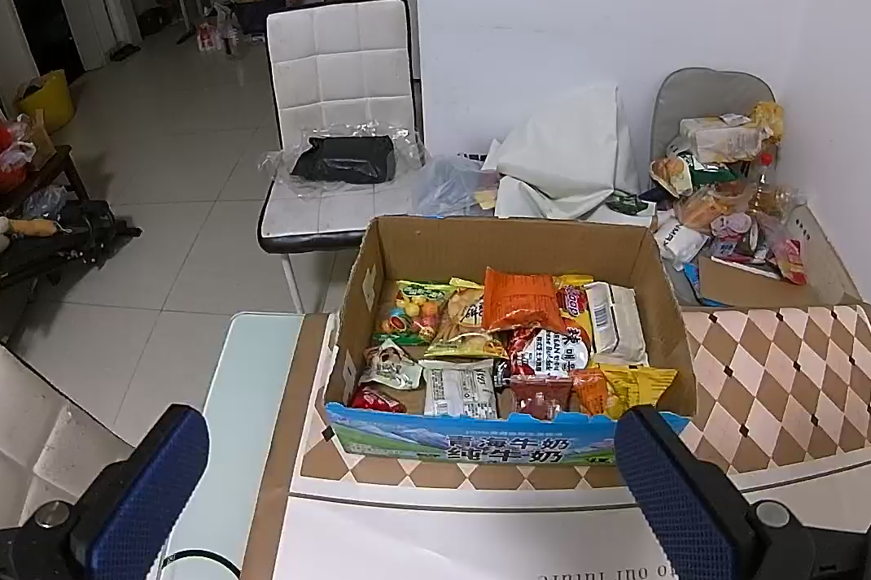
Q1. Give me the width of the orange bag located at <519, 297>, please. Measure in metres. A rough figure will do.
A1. ~0.06 metres

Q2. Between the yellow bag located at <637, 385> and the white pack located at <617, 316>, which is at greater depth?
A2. the white pack

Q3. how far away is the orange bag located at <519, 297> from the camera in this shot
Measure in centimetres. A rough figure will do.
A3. ~52 centimetres

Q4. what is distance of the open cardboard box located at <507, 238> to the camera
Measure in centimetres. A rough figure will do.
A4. ~58 centimetres

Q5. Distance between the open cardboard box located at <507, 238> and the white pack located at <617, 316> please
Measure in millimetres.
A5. ~157 millimetres

